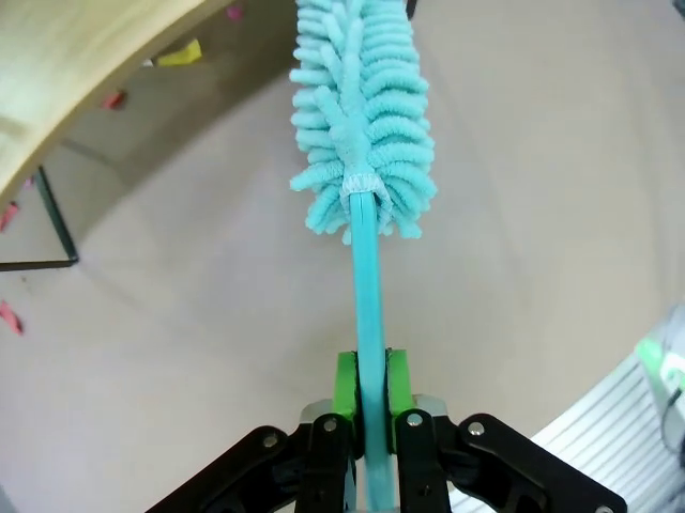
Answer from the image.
A string stretched from the point at (382, 333) to the point at (92, 402) would measure 36.3 centimetres.
Seen from the camera, the point at (589, 61) lies at a depth of 31.1 centimetres.
Relative to the camera, the point at (382, 333) sits at a depth of 13.1 centimetres.
Between the point at (92, 402) and the point at (358, 359), the more distant from the lens is the point at (92, 402).
Along the camera's viewing axis, the point at (621, 323) is 31.9 centimetres out.
The z-distance from the camera to the point at (86, 419) is 32.9 centimetres.
The vector from the point at (589, 61) to the point at (86, 419) has a length of 65.7 centimetres.
The real-world distance between the point at (621, 323) and the point at (358, 359) is approximately 32.8 centimetres.
